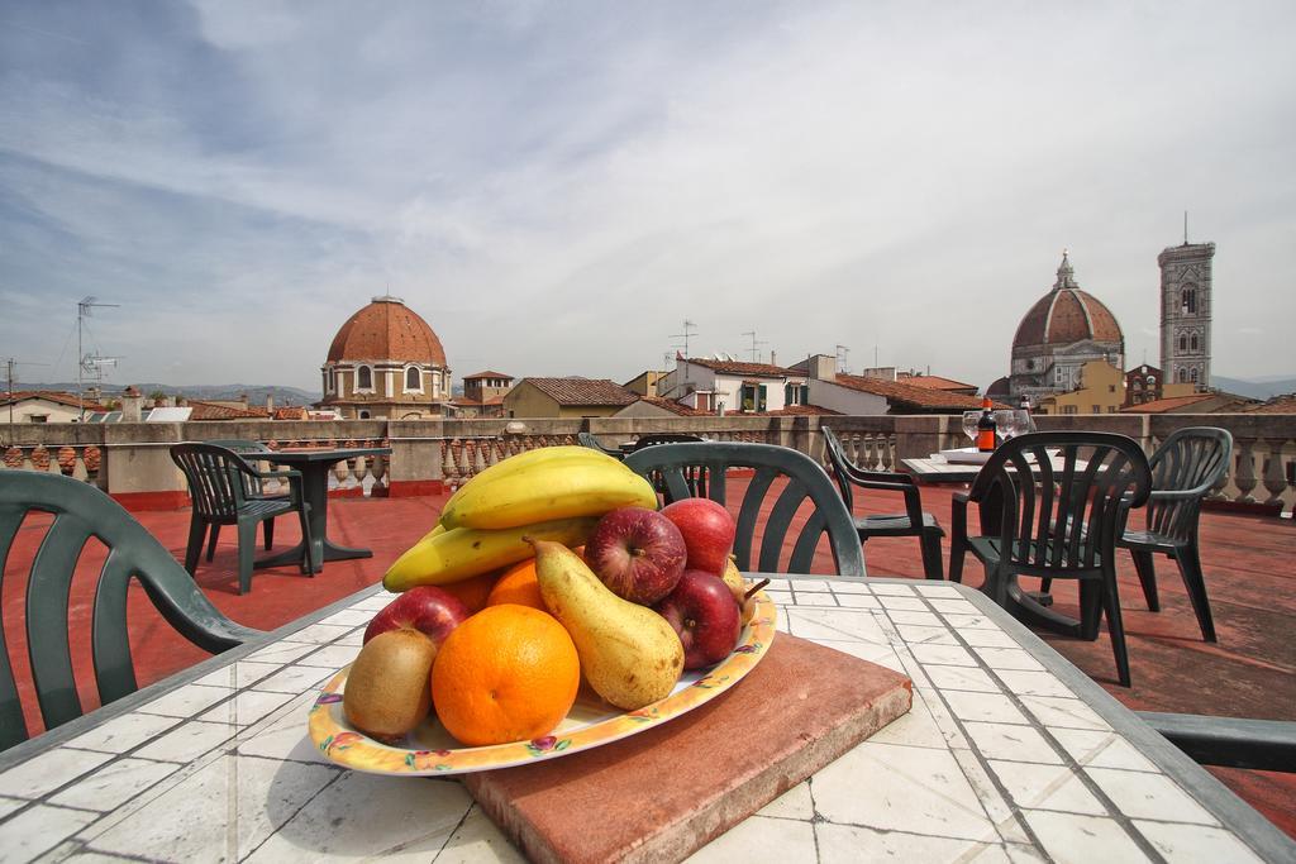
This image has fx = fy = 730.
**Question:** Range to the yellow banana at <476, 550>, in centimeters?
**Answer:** Depth: 47.3cm.

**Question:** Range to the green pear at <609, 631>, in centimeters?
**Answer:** Depth: 41.2cm.

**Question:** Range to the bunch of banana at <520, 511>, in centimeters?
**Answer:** Depth: 46.3cm.

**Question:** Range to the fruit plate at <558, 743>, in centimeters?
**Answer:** Depth: 37.4cm.

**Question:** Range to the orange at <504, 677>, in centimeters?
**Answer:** Depth: 37.4cm.

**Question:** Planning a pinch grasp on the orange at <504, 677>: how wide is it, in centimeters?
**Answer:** I'd say 8.1cm.

